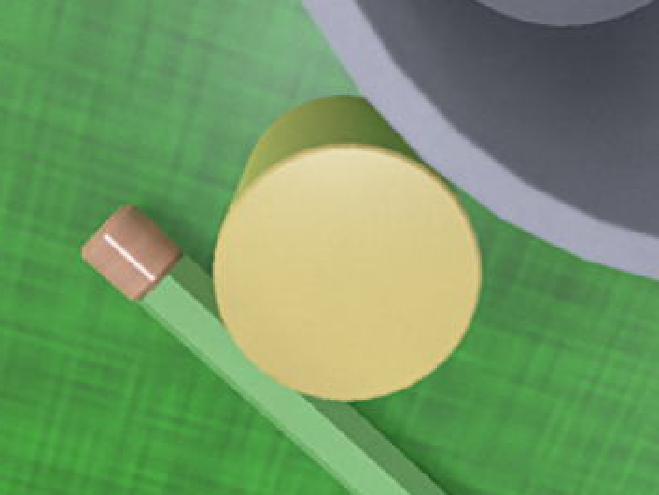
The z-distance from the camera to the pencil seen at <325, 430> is 15.6 cm.
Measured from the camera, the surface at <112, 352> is 16.3 cm away.
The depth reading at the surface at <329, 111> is 13.7 cm.
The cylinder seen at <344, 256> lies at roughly 11.5 cm from the camera.
